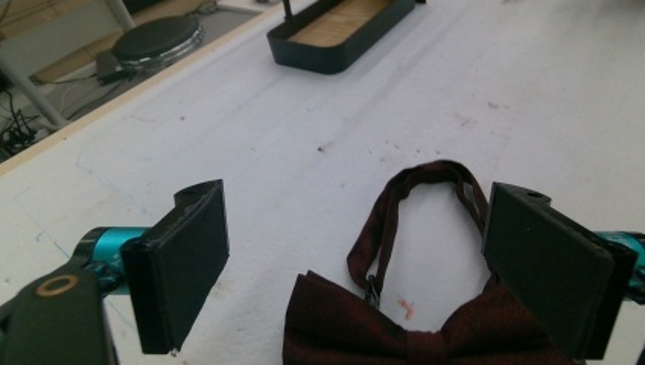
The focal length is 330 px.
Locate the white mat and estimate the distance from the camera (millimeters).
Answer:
(320, 152), 262 millimeters

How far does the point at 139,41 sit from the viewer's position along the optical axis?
1109 millimetres

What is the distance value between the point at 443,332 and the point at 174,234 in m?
0.138

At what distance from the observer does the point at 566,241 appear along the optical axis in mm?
69

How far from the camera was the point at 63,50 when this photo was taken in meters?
1.504

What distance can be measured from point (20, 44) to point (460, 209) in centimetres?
184.2

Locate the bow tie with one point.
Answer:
(425, 347)

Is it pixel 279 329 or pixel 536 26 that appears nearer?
pixel 279 329

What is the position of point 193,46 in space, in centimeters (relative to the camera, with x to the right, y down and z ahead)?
(-44.1, -46.7, 112.6)

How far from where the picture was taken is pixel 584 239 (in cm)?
6.5

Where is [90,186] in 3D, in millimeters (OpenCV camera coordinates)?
(-195, 3, 275)

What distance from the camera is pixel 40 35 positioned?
1.404 m

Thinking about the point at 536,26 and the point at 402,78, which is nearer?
the point at 402,78

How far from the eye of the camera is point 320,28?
15.81 inches

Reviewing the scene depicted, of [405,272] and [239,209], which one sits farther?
[239,209]

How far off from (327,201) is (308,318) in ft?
0.314

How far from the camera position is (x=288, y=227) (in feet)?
0.712

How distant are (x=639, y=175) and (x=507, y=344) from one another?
0.154 meters

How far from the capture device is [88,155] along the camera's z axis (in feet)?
1.002
